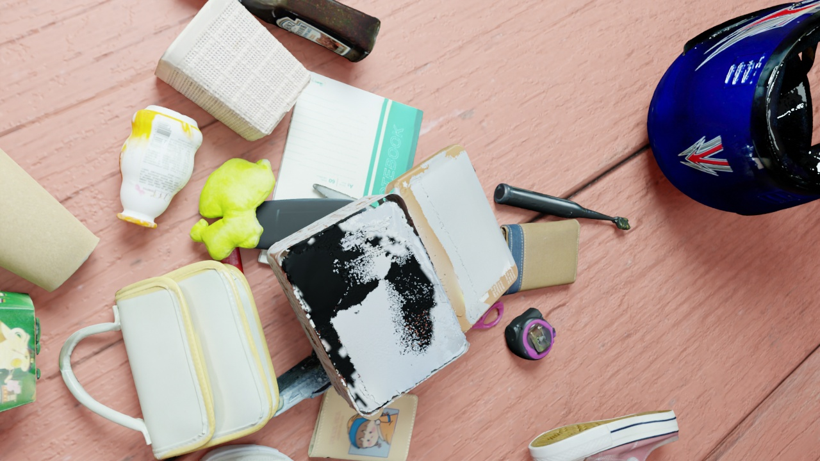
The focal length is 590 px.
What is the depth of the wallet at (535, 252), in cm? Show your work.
Edge pixels: (501, 227), (580, 227)
True size ≈ 9.9 cm
Size in pixels = 580 - 501 = 79 px
Depth = focal length × true size / size in pixels = 590 × 9.9 / 79 = 73.9 cm
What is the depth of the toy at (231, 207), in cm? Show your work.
Edge pixels: (245, 160), (219, 261)
True size ≈ 10.2 cm
Size in pixels = √((245 - 219)² + (261 - 160)²) = 104 px
Depth = focal length × true size / size in pixels = 590 × 10.2 / 104 = 57.9 cm
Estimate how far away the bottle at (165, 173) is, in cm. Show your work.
Edge pixels: (173, 111), (136, 224)
True size ≈ 11.0 cm
Size in pixels = √((173 - 136)² + (224 - 111)²) = 119 px
Depth = focal length × true size / size in pixels = 590 × 11.0 / 119 = 54.5 cm
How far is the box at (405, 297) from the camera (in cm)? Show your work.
Edge pixels: (304, 332), (498, 223)
True size ≈ 22.6 cm
Size in pixels = √((498 - 304)² + (332 - 223)²) = 223 px
Depth = focal length × true size / size in pixels = 590 × 22.6 / 223 = 59.8 cm
